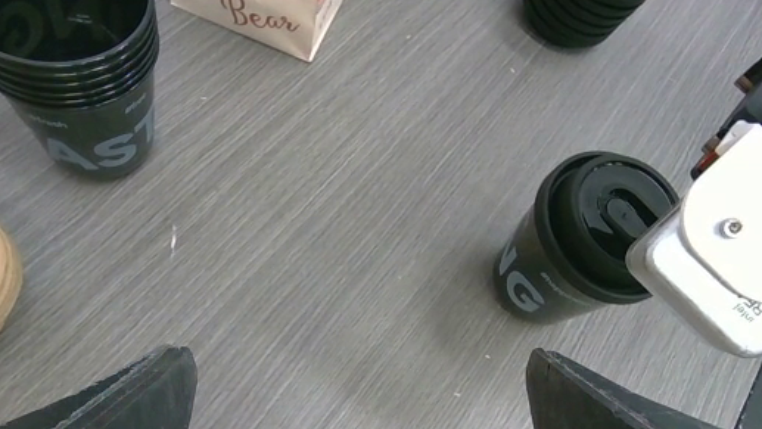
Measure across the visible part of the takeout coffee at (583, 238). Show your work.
True size: about 10.1 cm
Edge pixels: (561, 319), (607, 152)
Size in pixels = sqrt((607 - 561)^2 + (319 - 152)^2) = 173 px
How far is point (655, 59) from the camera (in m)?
0.53
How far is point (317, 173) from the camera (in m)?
0.40
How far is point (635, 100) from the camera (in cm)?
50.3
